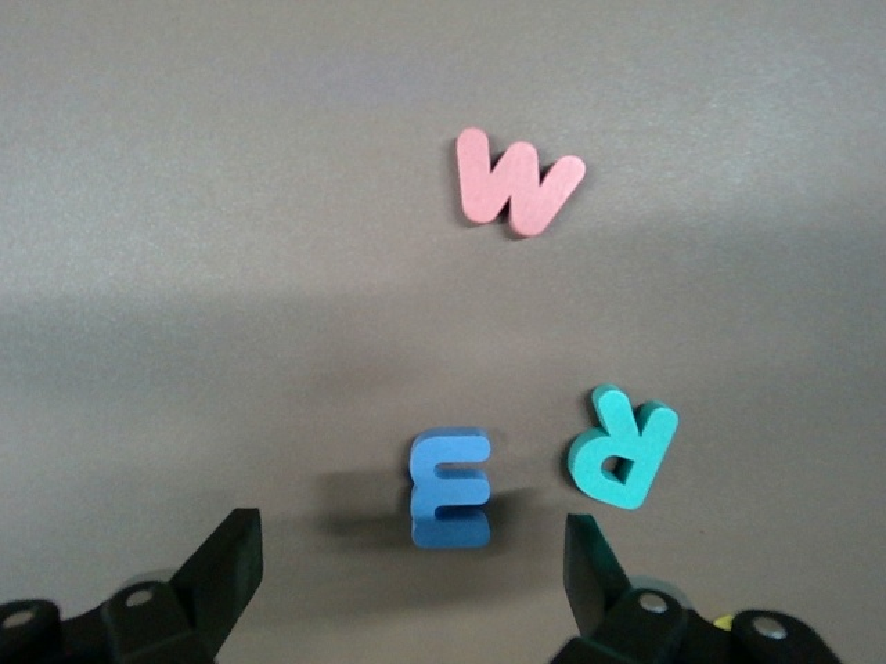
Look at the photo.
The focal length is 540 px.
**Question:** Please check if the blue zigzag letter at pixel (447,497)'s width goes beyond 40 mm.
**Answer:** no

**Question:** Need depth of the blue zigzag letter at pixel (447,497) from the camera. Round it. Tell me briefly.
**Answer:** The depth of the blue zigzag letter at pixel (447,497) is 6 in.

